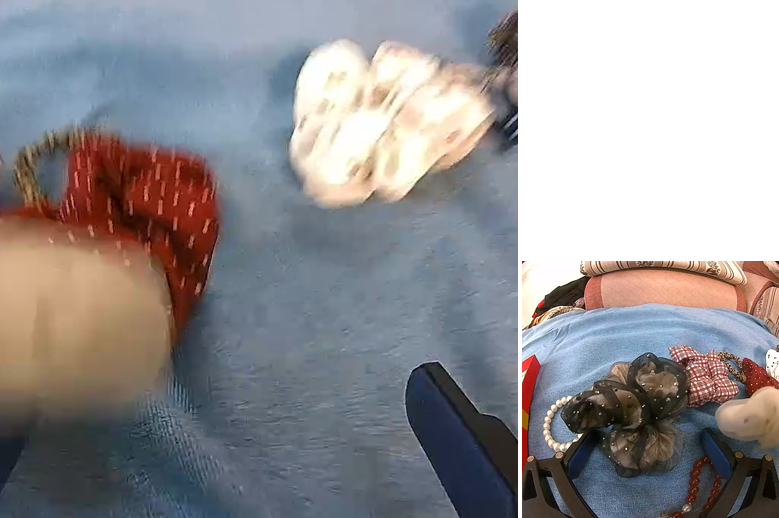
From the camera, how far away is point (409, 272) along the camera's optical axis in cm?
17.4

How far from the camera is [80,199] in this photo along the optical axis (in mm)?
160

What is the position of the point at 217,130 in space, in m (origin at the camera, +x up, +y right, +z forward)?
(0.065, -0.020, 0.229)

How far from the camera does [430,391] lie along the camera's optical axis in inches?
3.96

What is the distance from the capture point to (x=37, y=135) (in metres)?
0.23

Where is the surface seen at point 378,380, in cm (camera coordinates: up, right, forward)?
(-4.0, 4.0, 14.8)

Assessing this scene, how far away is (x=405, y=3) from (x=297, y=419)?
13.55 inches

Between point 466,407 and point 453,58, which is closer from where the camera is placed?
point 466,407

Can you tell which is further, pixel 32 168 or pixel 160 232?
pixel 32 168

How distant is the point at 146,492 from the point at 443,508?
88 mm

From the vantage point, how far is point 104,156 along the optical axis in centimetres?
17.4

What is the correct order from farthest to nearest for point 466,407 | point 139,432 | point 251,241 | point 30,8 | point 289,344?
point 30,8 → point 251,241 → point 289,344 → point 139,432 → point 466,407

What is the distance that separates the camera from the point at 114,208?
15.9 cm

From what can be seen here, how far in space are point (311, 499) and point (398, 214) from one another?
0.12m

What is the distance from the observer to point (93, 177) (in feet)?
0.54

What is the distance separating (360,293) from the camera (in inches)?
6.68

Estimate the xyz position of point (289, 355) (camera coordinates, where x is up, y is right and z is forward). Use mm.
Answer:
(-32, 11, 155)

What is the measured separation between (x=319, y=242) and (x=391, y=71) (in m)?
0.09

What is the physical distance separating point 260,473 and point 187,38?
0.875 ft

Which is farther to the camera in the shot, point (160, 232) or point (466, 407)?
point (160, 232)

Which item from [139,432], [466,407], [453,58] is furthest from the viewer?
[453,58]

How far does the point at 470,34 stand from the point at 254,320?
297 mm

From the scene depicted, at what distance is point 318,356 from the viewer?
15.4 cm
